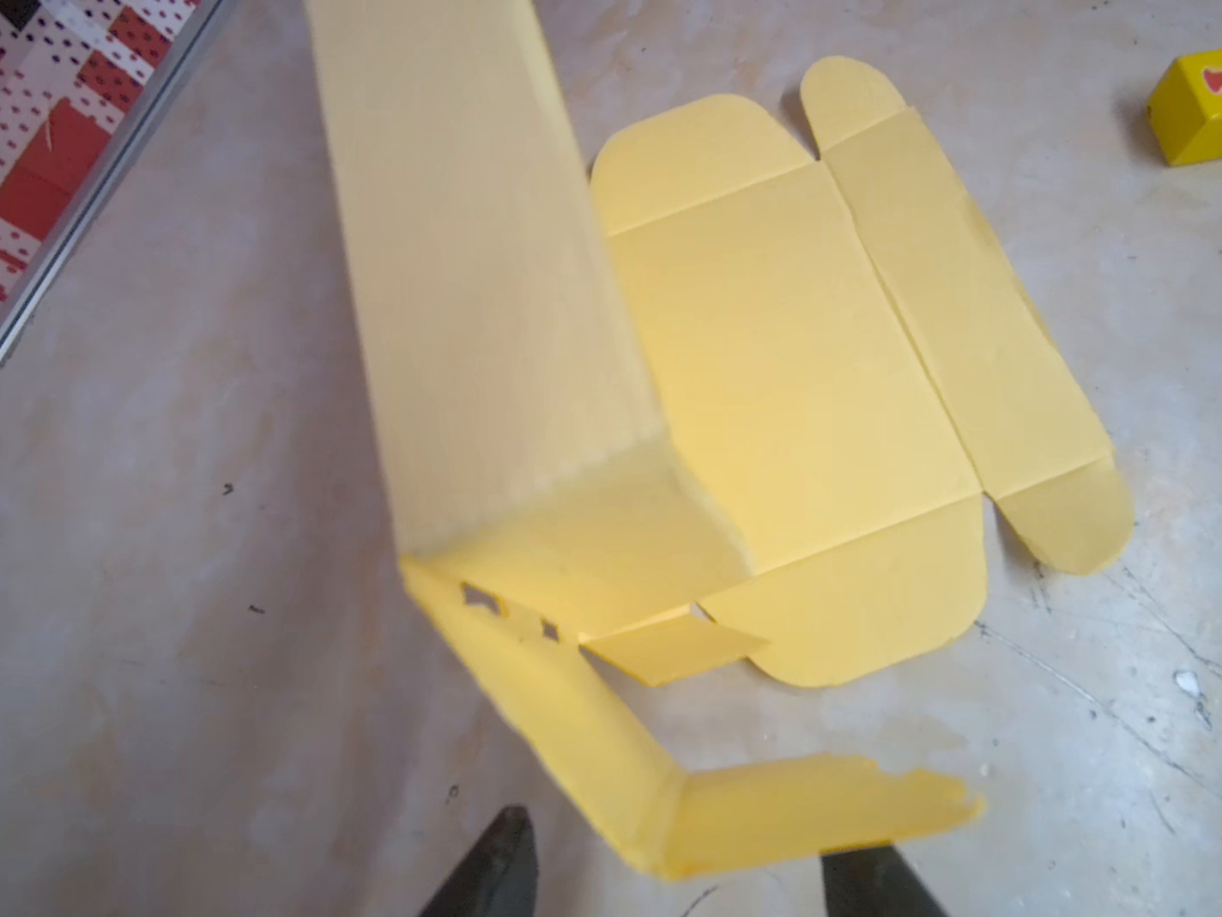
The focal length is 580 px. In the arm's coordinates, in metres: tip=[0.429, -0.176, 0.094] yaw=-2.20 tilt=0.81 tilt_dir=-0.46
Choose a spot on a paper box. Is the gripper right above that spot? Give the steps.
Paper box: at (716, 373)
Going straight down, the gripper lands at: (722, 790)
Offset right in the picture ≈ 0.002 m
Offset up in the picture ≈ 0.126 m
Picture right, in the arm's axes = (cos(yaw), sin(yaw)) = (cos(-2.20), sin(-2.20)) = (-0.589, -0.808)
Picture up, in the arm's axes = (-sin(yaw), cos(yaw)) = (0.808, -0.589)
Move = offset right × picture right + offset up × picture up = 0.002 × (-0.589, -0.808) + 0.126 × (0.808, -0.589) = (0.101, -0.076) m
New position = tip + move = (0.429, -0.176) + (0.101, -0.076) = (0.530, -0.252) m
Length of the move = √(0.101² + (-0.076)²) = 0.126 m
Lined up (within 0.02 m)? 0.126 ≥ 0.02, so no
